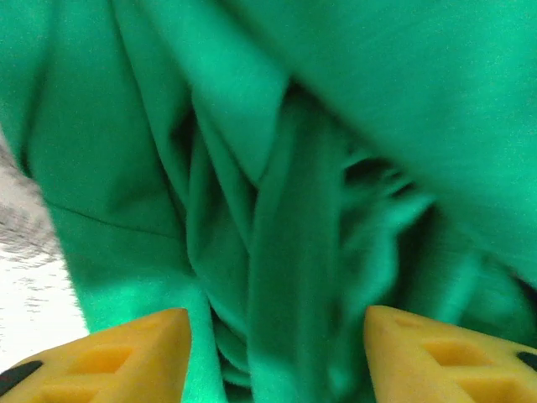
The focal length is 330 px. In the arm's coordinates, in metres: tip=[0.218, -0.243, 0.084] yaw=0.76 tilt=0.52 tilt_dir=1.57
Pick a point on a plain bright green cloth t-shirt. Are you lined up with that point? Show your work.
Plain bright green cloth t-shirt: at (273, 168)
Going straight down, the gripper lands at: (271, 314)
Offset right in the picture ≈ 0.000 m
Offset up in the picture ≈ 0.044 m
Picture right, in the arm's axes = (cos(yaw), sin(yaw)) = (cos(0.76), sin(0.76)) = (0.725, 0.689)
Picture up, in the arm's axes = (-sin(yaw), cos(yaw)) = (-0.689, 0.725)
Move = offset right × picture right + offset up × picture up = 0.000 × (0.725, 0.689) + 0.044 × (-0.689, 0.725) = (-0.030, 0.032) m
Goal = tip + move = (0.218, -0.243) + (-0.030, 0.032) = (0.188, -0.211) m
Length of the move = √((-0.030)² + 0.032²) = 0.044 m
Lined up (within 0.02 m)? 0.044 ≥ 0.02, so no
